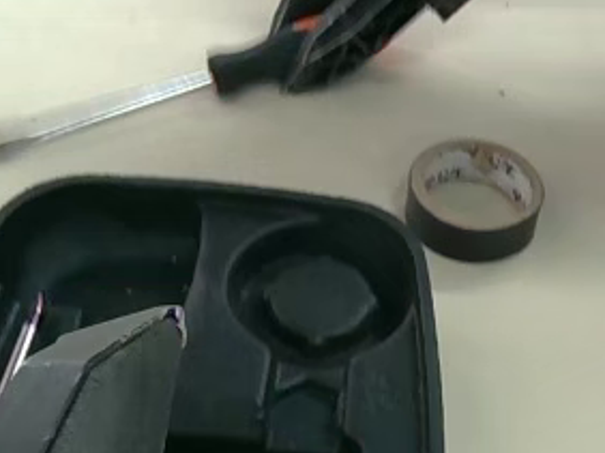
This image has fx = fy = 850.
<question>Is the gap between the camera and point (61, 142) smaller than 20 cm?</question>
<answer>Nope</answer>
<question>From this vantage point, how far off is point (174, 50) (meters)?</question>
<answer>0.388 m</answer>
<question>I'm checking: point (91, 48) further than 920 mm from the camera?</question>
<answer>Nope</answer>
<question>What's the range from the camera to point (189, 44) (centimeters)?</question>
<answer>39.1 cm</answer>
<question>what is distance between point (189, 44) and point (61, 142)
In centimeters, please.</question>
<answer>8.2 cm</answer>
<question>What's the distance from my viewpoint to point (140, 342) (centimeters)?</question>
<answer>9.0 cm</answer>
